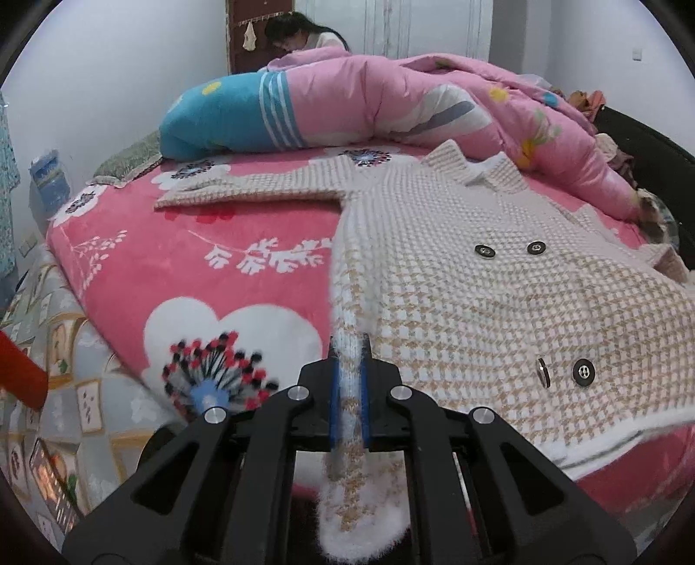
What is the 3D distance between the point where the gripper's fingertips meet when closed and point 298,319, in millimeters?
131

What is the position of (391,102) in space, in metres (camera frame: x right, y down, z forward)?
(0.103, -0.420, 0.543)

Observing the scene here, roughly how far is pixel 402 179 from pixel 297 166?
24.3 cm

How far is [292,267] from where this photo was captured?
30.2 centimetres

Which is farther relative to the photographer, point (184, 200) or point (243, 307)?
point (184, 200)

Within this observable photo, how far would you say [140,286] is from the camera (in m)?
0.271

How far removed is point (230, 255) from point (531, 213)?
0.506 metres

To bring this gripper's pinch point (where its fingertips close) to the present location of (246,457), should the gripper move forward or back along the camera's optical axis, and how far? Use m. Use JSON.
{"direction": "back", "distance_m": 0.078}

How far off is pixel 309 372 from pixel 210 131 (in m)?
0.695

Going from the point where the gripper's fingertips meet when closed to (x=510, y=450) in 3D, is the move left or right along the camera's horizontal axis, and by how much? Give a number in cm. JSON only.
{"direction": "right", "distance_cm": 4.5}

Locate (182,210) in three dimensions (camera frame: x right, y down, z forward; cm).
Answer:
(-30.3, -11.9, 40.8)

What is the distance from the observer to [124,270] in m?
0.290

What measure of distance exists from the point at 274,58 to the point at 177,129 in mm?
2149

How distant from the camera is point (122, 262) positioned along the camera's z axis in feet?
0.993

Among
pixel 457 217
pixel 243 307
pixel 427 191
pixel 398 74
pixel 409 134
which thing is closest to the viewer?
pixel 243 307

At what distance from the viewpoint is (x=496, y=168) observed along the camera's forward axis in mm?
499

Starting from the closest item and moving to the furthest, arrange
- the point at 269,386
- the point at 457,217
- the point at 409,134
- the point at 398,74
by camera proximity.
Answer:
the point at 269,386 < the point at 457,217 < the point at 398,74 < the point at 409,134

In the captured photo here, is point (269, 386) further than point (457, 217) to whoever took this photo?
No

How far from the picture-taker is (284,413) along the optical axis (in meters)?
0.070

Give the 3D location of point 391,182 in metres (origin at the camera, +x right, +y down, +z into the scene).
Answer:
(0.073, -0.161, 0.437)

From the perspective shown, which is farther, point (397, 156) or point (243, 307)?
point (397, 156)

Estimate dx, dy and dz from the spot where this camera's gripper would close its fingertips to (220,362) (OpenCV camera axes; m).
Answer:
(-0.115, 0.043, 0.082)

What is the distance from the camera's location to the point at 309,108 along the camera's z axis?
0.526 m

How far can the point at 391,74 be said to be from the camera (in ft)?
1.678

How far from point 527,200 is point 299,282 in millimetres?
488

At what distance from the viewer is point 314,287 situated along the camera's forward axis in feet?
0.925

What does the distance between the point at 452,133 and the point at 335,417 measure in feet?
2.339
